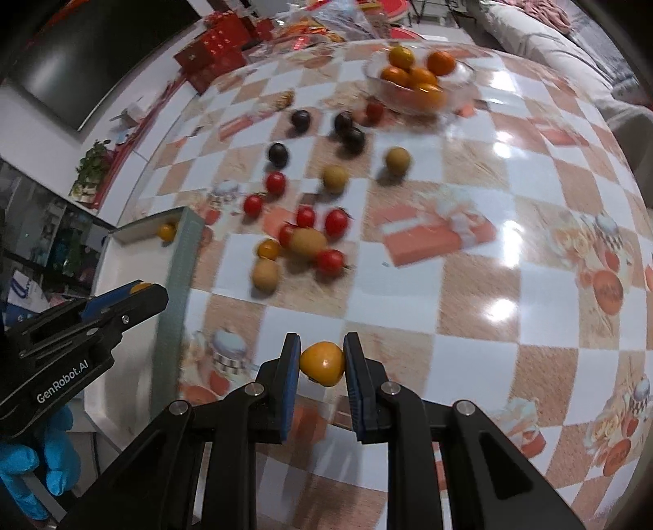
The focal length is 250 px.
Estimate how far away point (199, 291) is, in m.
0.235
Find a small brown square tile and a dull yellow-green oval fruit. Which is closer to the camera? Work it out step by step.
Small brown square tile: pixel (472, 280), depth ~ 16.0 cm
Dull yellow-green oval fruit: pixel (266, 273), depth ~ 19.2 cm
Compare the depths: 16.0 < 19.2
Answer: small brown square tile
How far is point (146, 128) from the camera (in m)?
1.295
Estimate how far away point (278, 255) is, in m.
0.216
